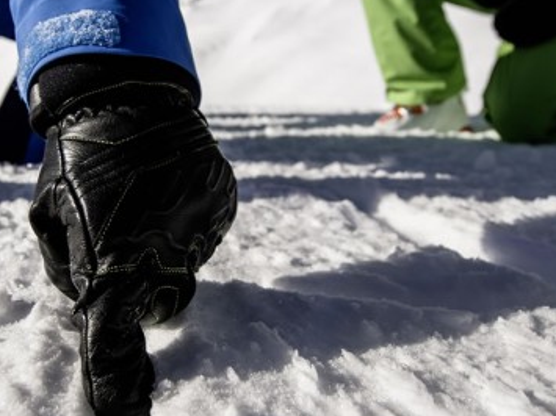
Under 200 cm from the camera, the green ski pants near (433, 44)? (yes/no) Yes.
